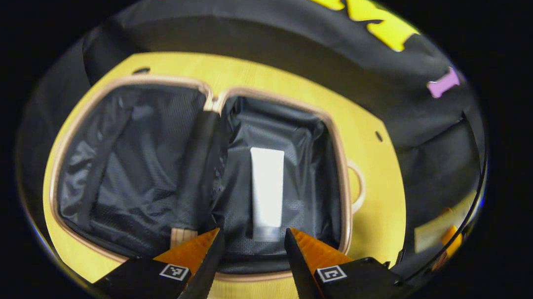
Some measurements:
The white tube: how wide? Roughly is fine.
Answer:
approx. 0.05 meters
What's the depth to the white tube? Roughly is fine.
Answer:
approx. 0.25 meters
